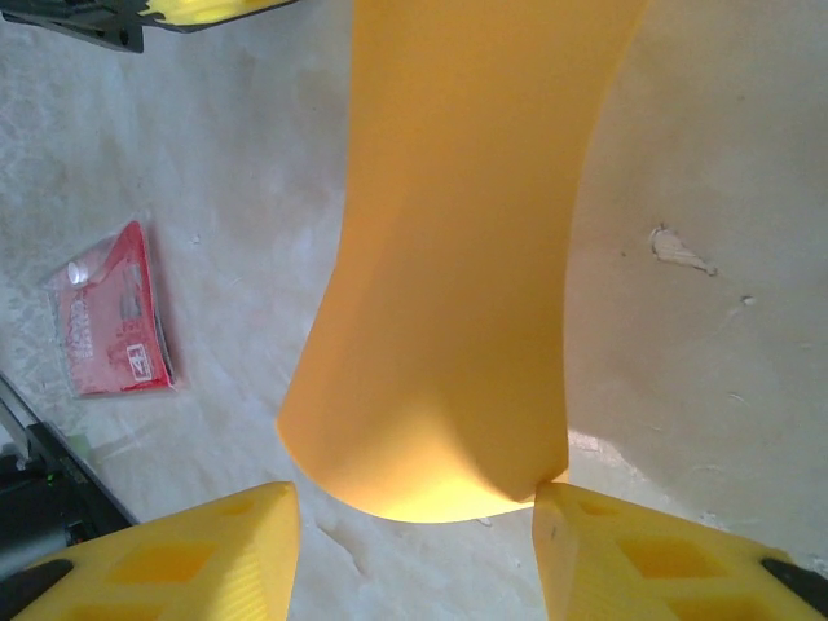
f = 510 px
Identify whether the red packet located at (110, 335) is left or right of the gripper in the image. left
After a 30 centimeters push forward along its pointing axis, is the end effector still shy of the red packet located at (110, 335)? no
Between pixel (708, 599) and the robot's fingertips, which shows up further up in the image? the robot's fingertips
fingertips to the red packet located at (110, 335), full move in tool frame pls left 15.8 centimeters, then down 5.1 centimeters, then forward 16.5 centimeters
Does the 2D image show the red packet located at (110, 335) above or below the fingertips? above
